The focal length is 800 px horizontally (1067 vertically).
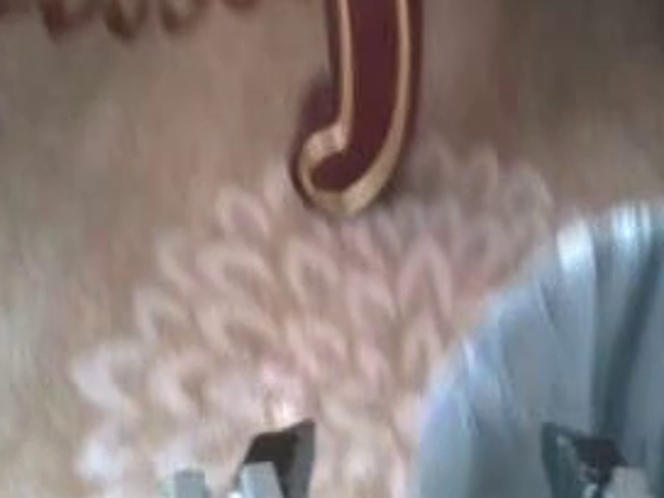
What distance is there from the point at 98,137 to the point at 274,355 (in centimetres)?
25.5

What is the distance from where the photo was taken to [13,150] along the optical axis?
718 mm

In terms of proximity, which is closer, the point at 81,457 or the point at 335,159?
the point at 81,457

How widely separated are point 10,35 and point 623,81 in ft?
2.043

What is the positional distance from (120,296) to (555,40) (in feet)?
1.603

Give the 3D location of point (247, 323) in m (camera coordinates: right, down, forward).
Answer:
(-0.063, 0.041, 0.609)

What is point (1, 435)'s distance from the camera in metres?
0.552

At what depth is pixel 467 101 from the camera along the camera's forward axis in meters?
0.770

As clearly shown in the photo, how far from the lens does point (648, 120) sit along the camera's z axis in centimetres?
75.3

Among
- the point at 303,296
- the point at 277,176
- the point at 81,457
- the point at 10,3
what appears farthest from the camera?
the point at 10,3

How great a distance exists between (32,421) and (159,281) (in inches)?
4.81

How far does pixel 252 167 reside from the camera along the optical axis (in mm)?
711

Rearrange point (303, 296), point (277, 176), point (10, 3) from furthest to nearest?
point (10, 3)
point (277, 176)
point (303, 296)

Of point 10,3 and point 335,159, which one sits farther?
point 10,3

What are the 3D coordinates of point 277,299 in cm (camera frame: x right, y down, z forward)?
(-4.2, 2.8, 62.2)

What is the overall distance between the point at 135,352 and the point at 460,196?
0.288m

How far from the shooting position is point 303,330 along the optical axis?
0.605m

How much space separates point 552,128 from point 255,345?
1.109ft

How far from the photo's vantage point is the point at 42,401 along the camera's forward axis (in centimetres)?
56.8

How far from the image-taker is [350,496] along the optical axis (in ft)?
1.718

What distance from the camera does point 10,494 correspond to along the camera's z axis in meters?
0.529

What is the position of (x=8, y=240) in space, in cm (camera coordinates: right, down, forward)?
(-25.9, -0.6, 65.5)
